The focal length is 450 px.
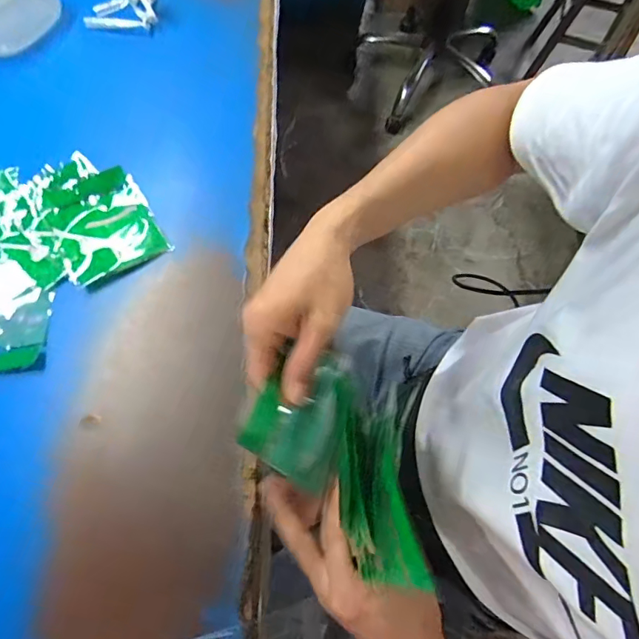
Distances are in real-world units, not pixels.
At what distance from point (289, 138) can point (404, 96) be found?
0.53 metres

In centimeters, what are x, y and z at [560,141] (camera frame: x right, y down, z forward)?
(17.8, -13.1, 34.1)

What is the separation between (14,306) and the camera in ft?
1.51

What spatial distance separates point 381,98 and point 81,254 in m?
1.54

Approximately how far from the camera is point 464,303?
1.32 metres

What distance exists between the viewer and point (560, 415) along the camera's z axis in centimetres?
30.8

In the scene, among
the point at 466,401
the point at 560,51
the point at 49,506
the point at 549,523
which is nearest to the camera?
the point at 549,523

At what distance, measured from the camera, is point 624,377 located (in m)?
0.26

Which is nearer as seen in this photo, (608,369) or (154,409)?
(608,369)

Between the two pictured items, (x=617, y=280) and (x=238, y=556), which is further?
(x=238, y=556)

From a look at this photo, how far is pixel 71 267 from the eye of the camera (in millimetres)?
478

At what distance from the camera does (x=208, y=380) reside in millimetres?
440

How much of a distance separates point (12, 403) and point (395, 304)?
3.453 feet

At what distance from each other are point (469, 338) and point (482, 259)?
3.059ft

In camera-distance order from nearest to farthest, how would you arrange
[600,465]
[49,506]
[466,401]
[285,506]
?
[600,465]
[285,506]
[49,506]
[466,401]

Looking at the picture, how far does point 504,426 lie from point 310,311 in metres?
0.19

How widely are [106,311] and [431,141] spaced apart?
354 millimetres

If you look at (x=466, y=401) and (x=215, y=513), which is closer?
(x=215, y=513)

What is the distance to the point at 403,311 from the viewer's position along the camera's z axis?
1.33 meters

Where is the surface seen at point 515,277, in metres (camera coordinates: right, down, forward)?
(0.595, -0.128, 1.398)

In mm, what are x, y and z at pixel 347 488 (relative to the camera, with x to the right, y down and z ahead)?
(20, 122, 326)

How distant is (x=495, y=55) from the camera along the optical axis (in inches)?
63.62

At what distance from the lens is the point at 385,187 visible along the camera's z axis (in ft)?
1.19
